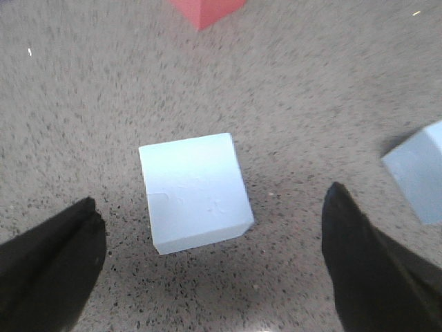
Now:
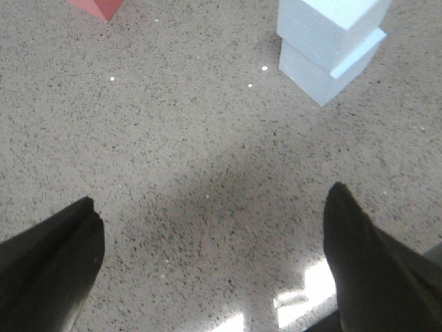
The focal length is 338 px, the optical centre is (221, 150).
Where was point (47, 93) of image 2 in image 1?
[101, 78]
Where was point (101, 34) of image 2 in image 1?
[187, 40]
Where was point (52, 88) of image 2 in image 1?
[109, 75]
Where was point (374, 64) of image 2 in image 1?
out of view
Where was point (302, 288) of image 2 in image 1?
out of view
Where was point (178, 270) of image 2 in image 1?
out of view
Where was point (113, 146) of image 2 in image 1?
hidden
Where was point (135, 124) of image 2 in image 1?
hidden
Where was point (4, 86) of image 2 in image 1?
[51, 49]
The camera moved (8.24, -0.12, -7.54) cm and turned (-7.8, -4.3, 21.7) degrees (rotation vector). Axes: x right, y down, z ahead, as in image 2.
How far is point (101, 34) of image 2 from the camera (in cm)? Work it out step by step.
Match in image 1: (187, 40)
Lens distortion: small
Without the rotation = (187, 40) rotated by (7.8, 4.3, -21.7) degrees = (162, 6)
Disparity in x = 162 − 101 = 61 px
Pixels from centre = 162 − 221 = -59 px
Depth = (focal length × move right − pixels from centre × move ahead) / disparity = (338 × 8.24 − (-59) × (-7.54)) / 61 = (2785.12 − 444.86) / 61 = 2340.26 / 61 = 38.4 cm
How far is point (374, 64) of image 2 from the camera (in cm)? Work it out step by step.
Match in image 1: out of view, so can't triangulate
Depth by eye ≈ 33.9 cm
